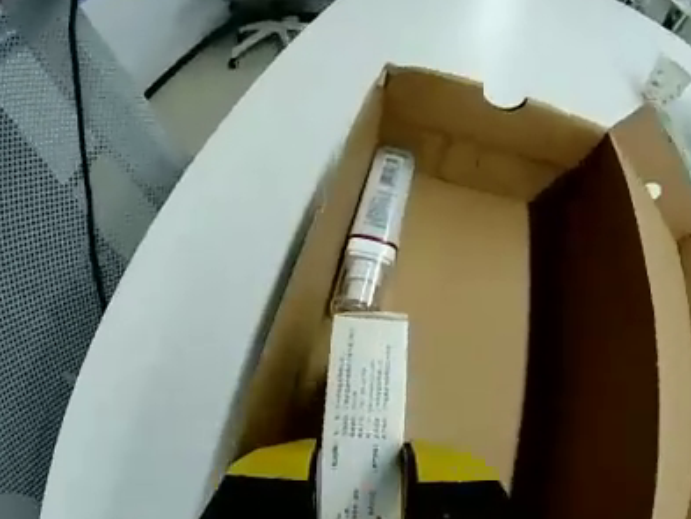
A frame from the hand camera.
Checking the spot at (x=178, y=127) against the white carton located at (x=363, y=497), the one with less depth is the white carton located at (x=363, y=497).
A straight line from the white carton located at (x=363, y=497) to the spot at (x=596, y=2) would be 133.5 cm long.
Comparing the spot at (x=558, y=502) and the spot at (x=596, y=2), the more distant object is the spot at (x=596, y=2).
